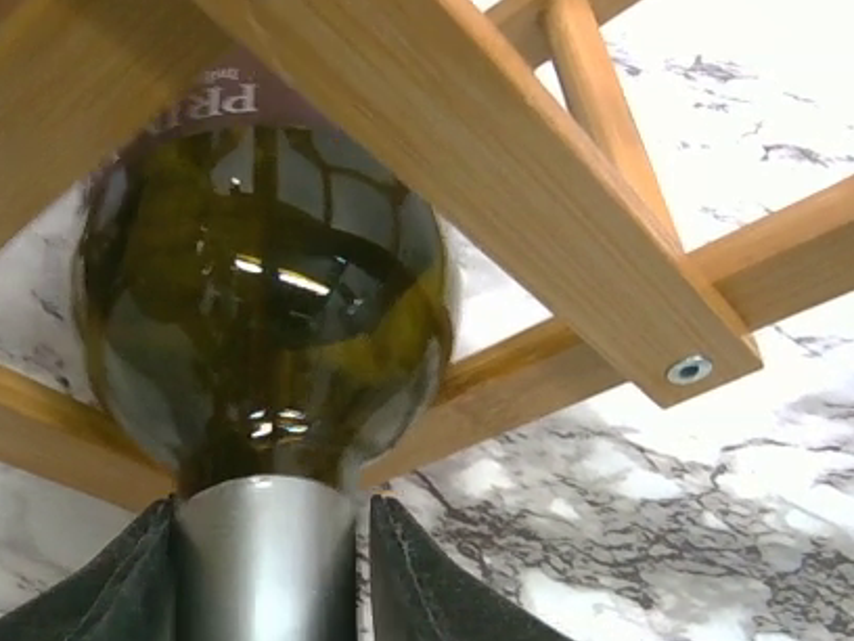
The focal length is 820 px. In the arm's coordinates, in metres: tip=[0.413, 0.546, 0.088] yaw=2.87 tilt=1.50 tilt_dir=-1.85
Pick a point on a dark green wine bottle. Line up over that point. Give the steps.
Dark green wine bottle: at (264, 302)
Where the gripper would land: (279, 520)
Gap right in the image ≈ -0.002 m
Gap up in the image ≈ 0.017 m
Image right, in the arm's axes = (cos(yaw), sin(yaw)) = (cos(2.87), sin(2.87)) = (-0.963, 0.268)
Image up, in the arm's axes = (-sin(yaw), cos(yaw)) = (-0.268, -0.963)
Move = gap right × image right + gap up × image up = -0.002 × (-0.963, 0.268) + 0.017 × (-0.268, -0.963) = (-0.003, -0.017) m
Target = tip + move = (0.413, 0.546) + (-0.003, -0.017) = (0.410, 0.529) m
Distance to move = √((-0.003)² + (-0.017)²) = 0.017 m
Lined up before moving (within 0.02 m)? 0.017 < 0.02, so yes
